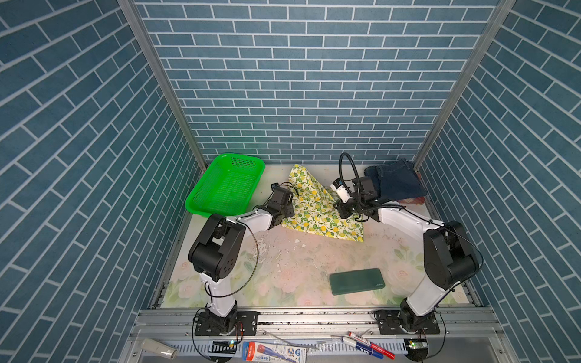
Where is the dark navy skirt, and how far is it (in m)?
(400, 180), 1.094 m
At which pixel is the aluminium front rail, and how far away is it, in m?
(151, 332), 0.756 m
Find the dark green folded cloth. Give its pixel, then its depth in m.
(370, 279), 0.841 m
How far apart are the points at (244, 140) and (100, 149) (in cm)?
60.6
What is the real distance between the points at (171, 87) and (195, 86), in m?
0.10
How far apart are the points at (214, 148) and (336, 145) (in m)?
0.66
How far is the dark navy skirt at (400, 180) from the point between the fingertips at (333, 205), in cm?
39.9
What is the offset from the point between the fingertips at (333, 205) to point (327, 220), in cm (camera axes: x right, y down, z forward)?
-1.8, 7.1, 6.0
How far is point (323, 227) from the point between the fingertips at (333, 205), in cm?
11.8
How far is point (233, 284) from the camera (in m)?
0.84
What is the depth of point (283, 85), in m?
0.93
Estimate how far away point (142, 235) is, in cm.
78.9
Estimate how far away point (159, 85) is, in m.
0.90
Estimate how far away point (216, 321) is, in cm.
65.1
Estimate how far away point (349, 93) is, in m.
0.96
